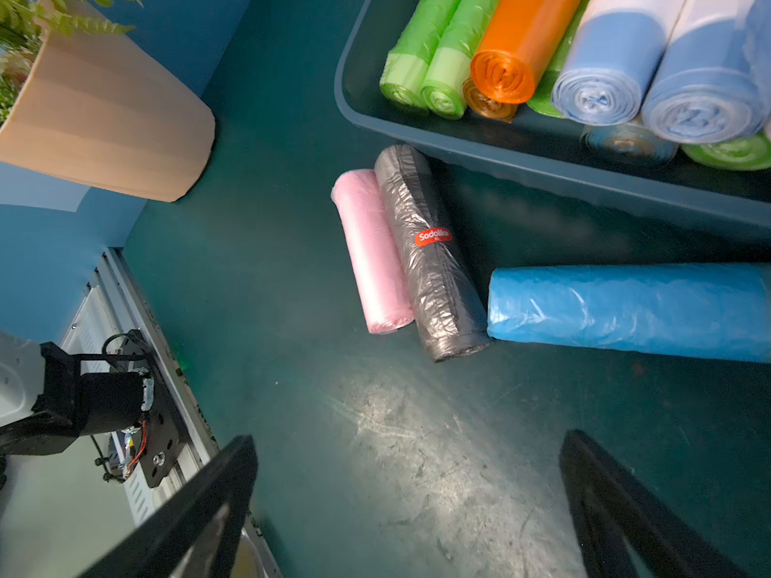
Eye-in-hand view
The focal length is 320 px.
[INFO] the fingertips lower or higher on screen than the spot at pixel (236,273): lower
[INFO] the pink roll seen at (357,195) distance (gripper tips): 21.1 centimetres
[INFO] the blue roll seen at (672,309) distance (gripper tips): 14.7 centimetres
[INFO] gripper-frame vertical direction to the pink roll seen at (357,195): up
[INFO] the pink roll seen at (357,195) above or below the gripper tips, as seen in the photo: above
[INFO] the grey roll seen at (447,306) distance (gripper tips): 11.9 centimetres
